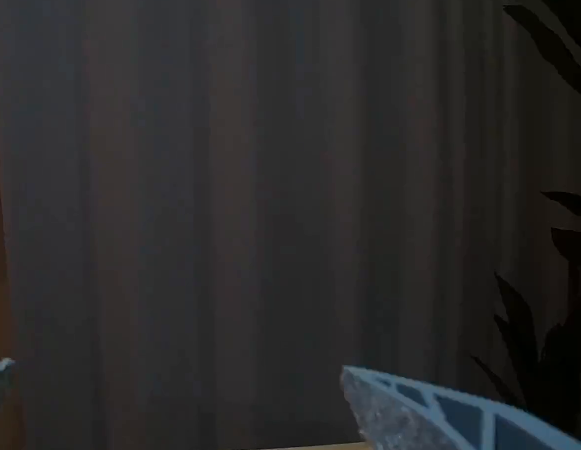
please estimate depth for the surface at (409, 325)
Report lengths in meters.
Maybe 1.063 m.

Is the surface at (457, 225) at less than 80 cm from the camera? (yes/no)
no

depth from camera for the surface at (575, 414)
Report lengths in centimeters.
Looks like 91.9 cm.

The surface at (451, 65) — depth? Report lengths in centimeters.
The surface at (451, 65) sits about 104.4 cm away.

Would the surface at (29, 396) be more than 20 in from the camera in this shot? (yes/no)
yes

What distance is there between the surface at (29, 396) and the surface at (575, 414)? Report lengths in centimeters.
They're about 107.7 cm apart.

